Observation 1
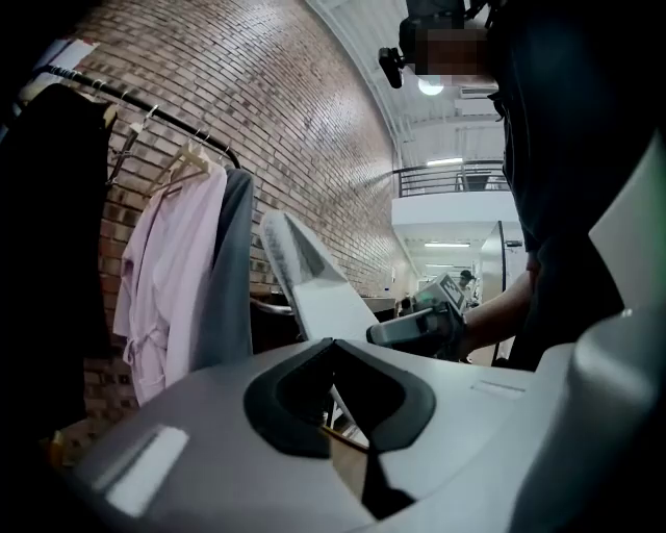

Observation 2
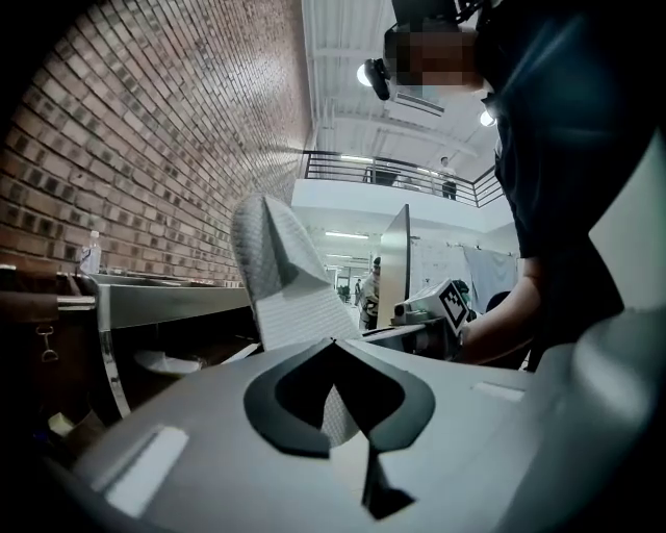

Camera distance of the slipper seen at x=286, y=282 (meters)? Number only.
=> 0.16
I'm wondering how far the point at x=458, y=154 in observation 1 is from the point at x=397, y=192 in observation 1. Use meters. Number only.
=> 2.74
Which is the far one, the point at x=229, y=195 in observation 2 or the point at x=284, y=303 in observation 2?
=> point at x=229, y=195 in observation 2
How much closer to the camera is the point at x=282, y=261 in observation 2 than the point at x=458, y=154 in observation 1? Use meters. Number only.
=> 3.15
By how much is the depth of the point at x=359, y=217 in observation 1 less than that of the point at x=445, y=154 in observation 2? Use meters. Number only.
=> 2.01
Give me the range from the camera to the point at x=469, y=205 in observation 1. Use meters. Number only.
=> 2.24
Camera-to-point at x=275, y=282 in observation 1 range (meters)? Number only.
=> 0.86
